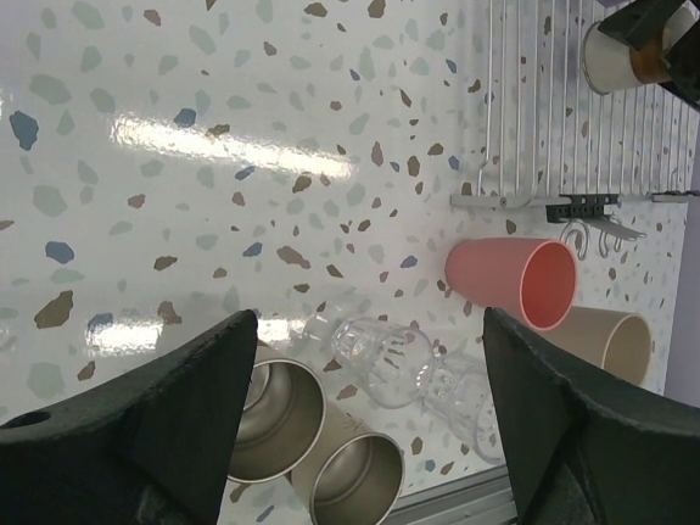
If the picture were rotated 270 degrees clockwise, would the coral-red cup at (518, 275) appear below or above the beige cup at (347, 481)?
Above.
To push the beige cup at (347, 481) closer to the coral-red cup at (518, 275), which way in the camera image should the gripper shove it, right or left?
Right.
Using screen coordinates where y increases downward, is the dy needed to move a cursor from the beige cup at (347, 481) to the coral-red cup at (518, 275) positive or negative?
Negative.
